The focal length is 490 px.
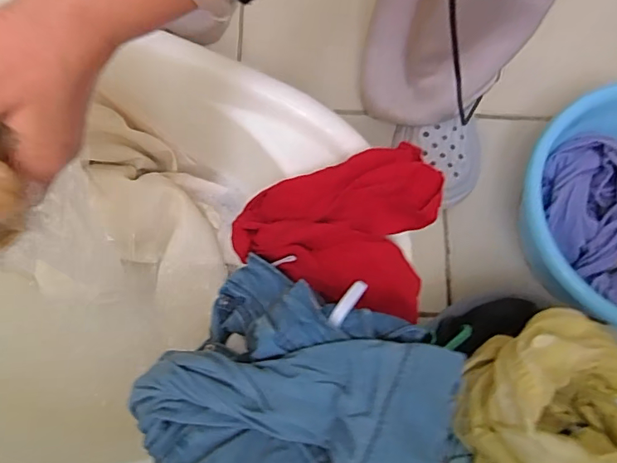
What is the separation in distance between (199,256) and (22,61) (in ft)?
1.18

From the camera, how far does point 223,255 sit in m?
0.57

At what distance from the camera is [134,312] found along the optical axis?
54.8cm

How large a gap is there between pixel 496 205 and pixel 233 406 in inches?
22.05

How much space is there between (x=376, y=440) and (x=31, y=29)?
0.909 ft

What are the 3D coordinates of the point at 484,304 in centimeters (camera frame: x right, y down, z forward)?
(19.3, 8.4, 56.3)

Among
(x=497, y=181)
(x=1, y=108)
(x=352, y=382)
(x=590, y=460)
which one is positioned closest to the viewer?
(x=1, y=108)

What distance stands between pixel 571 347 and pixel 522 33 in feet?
1.17

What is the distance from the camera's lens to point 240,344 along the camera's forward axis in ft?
1.31

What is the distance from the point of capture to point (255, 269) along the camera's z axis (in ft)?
1.40

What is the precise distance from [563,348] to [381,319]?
172 millimetres

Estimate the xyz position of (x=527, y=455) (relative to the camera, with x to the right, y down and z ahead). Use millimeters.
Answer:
(172, 180, 392)

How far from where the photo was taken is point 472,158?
69.8 cm

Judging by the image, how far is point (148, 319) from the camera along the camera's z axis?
0.55 m

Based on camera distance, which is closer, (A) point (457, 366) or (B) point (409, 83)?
(A) point (457, 366)

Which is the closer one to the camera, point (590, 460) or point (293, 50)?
point (590, 460)

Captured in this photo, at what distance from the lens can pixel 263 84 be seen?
496mm

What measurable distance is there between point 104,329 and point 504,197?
586 millimetres

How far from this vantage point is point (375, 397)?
0.30m

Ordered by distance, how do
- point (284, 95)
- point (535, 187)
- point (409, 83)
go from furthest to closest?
point (409, 83) > point (535, 187) > point (284, 95)

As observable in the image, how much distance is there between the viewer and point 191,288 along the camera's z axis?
54.8 centimetres

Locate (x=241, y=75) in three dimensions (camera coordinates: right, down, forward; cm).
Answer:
(-6.9, -15.3, 50.0)
